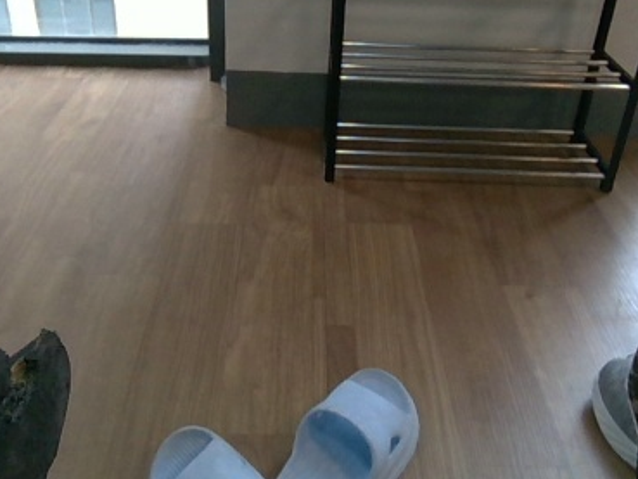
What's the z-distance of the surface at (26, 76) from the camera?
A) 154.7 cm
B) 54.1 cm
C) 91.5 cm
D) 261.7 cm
A
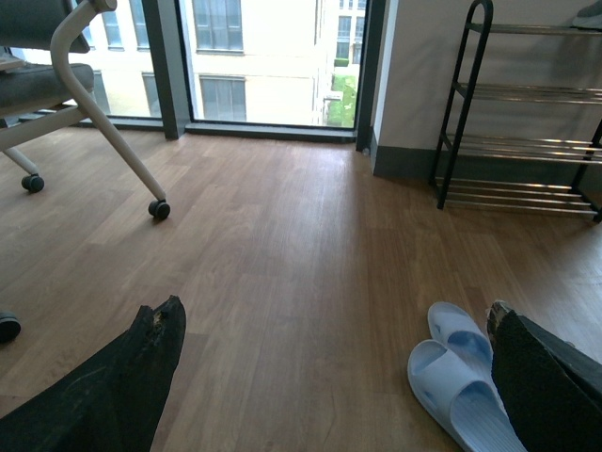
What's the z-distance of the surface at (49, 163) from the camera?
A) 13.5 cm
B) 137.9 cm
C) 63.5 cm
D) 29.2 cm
B
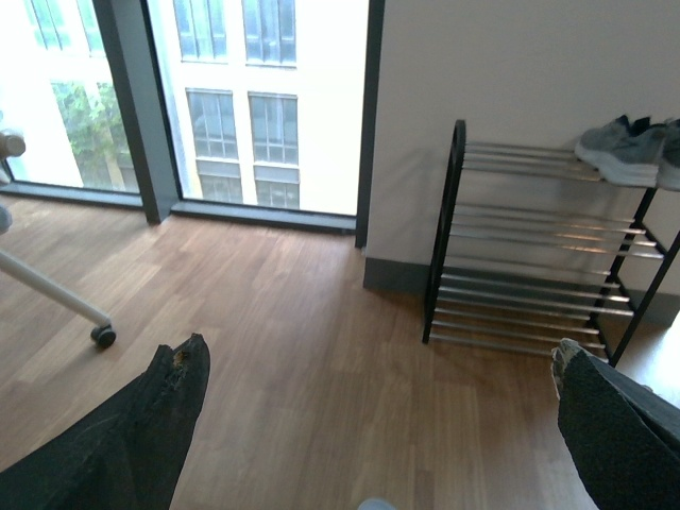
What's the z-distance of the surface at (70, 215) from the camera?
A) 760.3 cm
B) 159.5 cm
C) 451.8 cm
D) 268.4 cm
B
